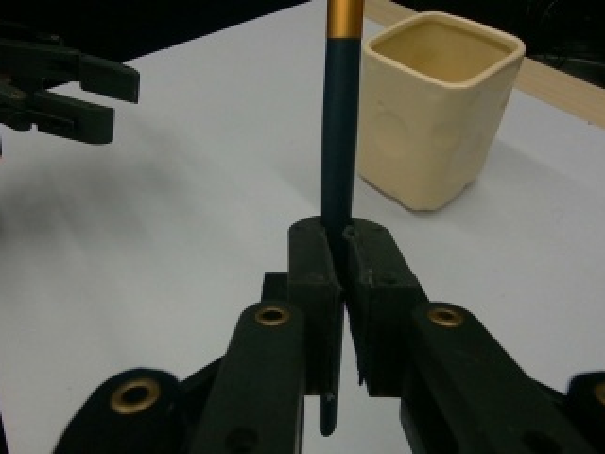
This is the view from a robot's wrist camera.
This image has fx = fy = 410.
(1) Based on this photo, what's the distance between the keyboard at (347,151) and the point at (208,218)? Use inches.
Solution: can't see any keyboard
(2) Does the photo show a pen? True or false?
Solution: true
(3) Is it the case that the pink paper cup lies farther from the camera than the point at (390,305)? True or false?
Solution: no pink paper cup in this image
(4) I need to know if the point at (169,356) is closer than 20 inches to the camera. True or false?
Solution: true
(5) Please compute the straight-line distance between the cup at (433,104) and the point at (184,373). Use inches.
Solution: 8.3 inches
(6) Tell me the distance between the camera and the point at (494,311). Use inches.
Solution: 9.9 inches
